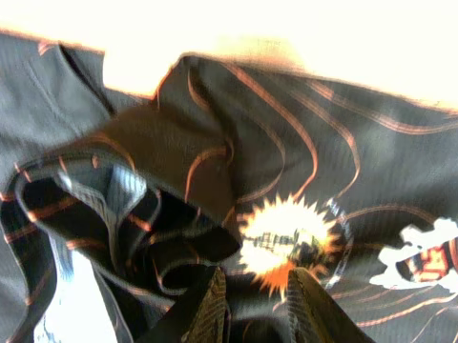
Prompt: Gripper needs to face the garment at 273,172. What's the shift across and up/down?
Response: right by 0.7 centimeters, up by 2.0 centimeters

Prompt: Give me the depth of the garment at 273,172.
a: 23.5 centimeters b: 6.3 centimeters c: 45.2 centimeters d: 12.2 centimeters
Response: d

